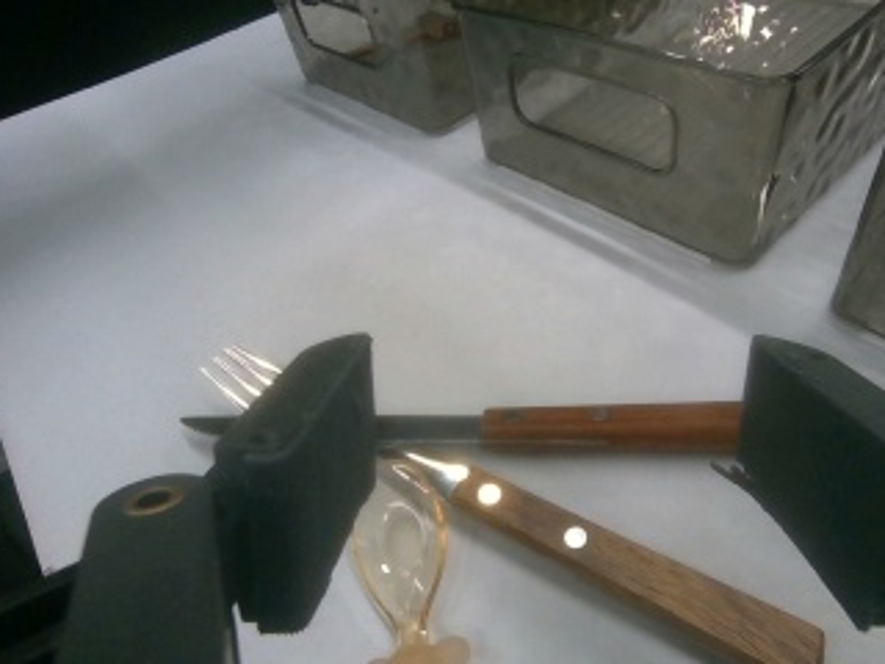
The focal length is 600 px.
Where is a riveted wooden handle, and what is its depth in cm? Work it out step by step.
Position in the image: (737, 623)
Endpoints: (627, 598), (649, 550)
Size in pixels = √((649 - 627)² + (598 - 550)²) = 53 px
Real size ≈ 1.3 cm
Distance from the camera = focal length · real size / size in pixels = 600 · 1.3 / 53 = 14.7 cm
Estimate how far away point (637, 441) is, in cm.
17.9
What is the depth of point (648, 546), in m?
0.167
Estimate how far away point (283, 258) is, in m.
0.278
